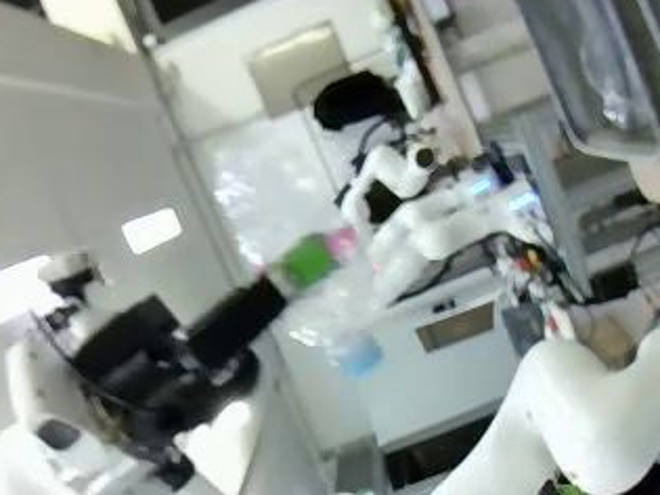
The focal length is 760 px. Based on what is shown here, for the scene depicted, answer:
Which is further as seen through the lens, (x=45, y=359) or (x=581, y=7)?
(x=581, y=7)

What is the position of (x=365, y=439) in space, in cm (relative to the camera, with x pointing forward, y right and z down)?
(612.5, 29.6, 155.8)

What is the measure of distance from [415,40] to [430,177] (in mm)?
444

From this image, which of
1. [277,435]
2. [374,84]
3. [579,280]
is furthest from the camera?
[374,84]

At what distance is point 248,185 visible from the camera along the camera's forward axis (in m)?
6.235

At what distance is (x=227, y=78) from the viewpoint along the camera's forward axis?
6.073 m

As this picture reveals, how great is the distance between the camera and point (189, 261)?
526.7 cm

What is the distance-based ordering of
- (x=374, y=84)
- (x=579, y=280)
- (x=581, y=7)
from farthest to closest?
(x=374, y=84) > (x=579, y=280) > (x=581, y=7)

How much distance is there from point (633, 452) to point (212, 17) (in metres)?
5.662

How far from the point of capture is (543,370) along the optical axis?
0.845 meters

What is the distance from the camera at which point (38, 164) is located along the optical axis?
374.1cm

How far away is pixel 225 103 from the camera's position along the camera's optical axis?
6.111m

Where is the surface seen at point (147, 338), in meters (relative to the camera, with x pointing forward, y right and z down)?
(0.467, -0.114, 0.056)

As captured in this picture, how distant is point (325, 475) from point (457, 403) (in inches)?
49.69

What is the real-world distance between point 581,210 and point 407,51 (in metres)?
0.763

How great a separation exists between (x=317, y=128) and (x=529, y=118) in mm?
4082

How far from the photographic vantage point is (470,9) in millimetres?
5135

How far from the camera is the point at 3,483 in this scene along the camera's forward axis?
0.477 meters

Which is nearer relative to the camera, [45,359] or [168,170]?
[45,359]

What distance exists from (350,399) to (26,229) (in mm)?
3433

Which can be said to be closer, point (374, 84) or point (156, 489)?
point (156, 489)

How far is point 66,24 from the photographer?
5.183 metres

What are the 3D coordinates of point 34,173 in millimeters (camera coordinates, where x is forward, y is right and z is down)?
(3628, -1466, -389)
